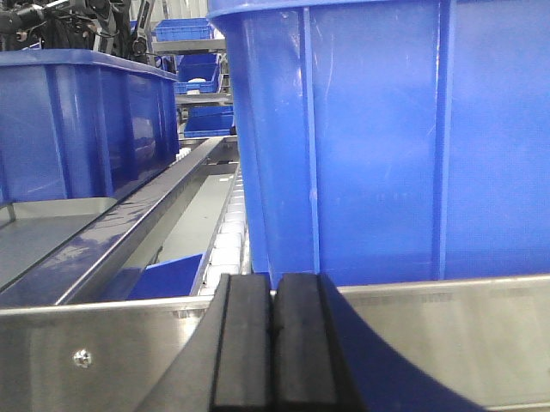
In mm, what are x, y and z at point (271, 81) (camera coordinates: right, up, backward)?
(-2, 54, -208)

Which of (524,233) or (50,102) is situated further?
(50,102)

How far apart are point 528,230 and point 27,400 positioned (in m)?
0.266

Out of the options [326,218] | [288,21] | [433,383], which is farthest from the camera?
[326,218]

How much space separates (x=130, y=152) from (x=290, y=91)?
40.9 cm

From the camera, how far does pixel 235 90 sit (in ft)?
0.752

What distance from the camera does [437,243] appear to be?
22.4 centimetres

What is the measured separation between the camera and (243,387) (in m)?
0.071

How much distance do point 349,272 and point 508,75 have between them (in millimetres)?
126

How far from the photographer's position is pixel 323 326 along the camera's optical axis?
8.8cm

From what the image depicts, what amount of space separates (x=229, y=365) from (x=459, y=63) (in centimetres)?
18.4

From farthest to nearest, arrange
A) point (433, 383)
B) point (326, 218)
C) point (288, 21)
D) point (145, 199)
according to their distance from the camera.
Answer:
point (145, 199) → point (326, 218) → point (288, 21) → point (433, 383)

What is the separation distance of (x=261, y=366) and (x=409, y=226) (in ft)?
0.548

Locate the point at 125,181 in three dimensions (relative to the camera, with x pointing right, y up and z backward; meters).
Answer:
(-0.188, 0.013, -0.536)

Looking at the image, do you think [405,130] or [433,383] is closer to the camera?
[433,383]

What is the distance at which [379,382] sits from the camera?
70 millimetres

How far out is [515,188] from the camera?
221 millimetres

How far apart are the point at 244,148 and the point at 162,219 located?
199 millimetres

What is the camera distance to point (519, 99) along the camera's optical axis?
209 millimetres

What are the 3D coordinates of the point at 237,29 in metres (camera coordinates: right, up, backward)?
(-0.018, 0.080, -0.209)

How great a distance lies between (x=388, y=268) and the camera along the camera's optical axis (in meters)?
0.231

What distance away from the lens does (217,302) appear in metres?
0.098

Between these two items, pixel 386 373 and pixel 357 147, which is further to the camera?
pixel 357 147
